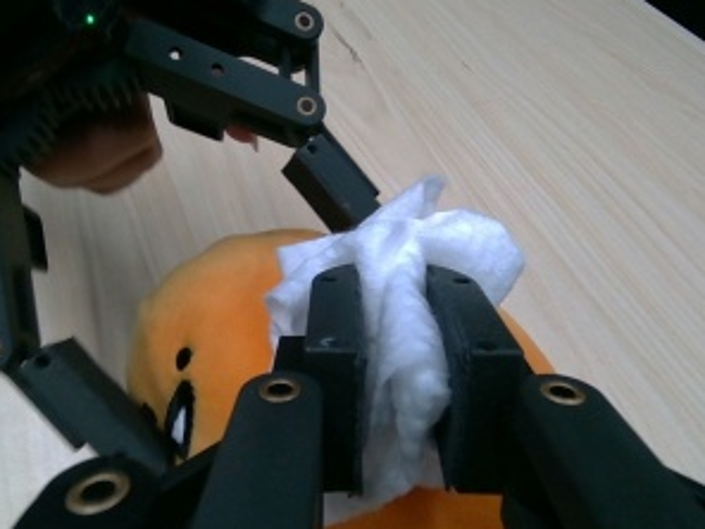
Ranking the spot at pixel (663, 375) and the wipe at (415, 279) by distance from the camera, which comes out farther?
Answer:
The farther one is the spot at pixel (663, 375).
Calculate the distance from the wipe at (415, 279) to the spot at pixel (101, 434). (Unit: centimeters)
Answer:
roughly 8 cm
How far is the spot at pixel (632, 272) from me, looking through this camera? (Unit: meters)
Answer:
That's 0.29 m.
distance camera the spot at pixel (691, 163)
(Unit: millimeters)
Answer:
361 mm.
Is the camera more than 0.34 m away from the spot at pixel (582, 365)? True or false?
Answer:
False
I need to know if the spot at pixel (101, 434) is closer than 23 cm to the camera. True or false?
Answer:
True
